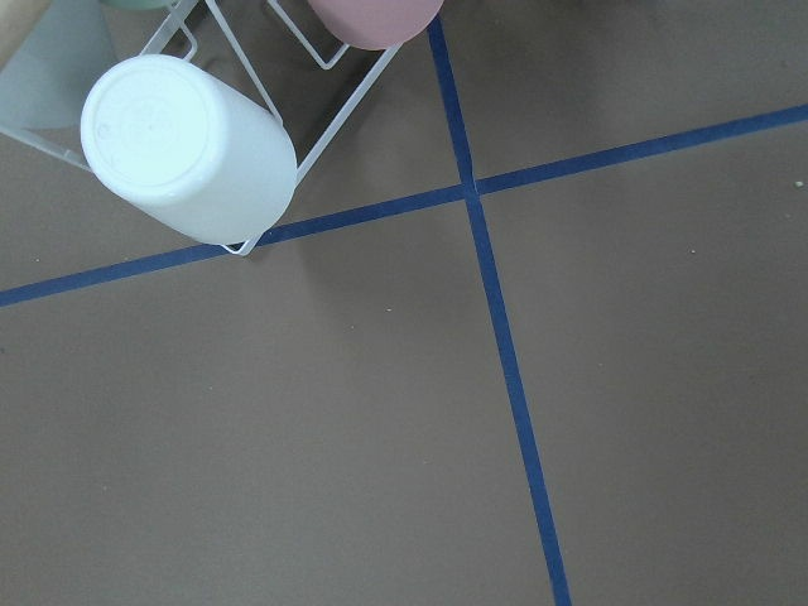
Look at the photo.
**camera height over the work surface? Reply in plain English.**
The lens's height over the work surface is 0.373 m.

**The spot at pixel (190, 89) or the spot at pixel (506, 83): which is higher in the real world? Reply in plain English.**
The one that's higher is the spot at pixel (190, 89).

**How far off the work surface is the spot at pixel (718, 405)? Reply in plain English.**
Measured up from the work surface, the spot at pixel (718, 405) is at 0.000 m.

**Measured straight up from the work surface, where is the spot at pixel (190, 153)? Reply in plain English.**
Relative to the work surface, the height of the spot at pixel (190, 153) is 0.159 m.

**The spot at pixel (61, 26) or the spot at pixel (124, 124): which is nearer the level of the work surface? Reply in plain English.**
The one that's lower is the spot at pixel (61, 26).

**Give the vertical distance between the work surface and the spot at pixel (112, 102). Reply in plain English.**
Measured up from the work surface, the spot at pixel (112, 102) is at 0.163 m.

